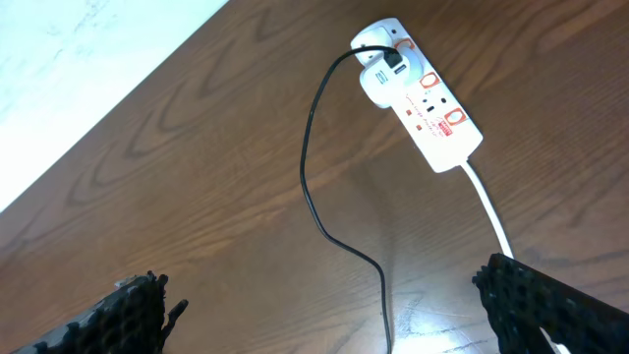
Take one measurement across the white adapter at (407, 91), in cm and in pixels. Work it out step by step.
Actual size: about 20.7 cm
Opposite edges: (363, 31), (461, 163)
Size in the image = sqrt((461 - 363)^2 + (163 - 31)^2) = 164 px
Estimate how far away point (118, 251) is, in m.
0.604
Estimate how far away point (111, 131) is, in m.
0.627
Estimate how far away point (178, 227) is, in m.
0.551
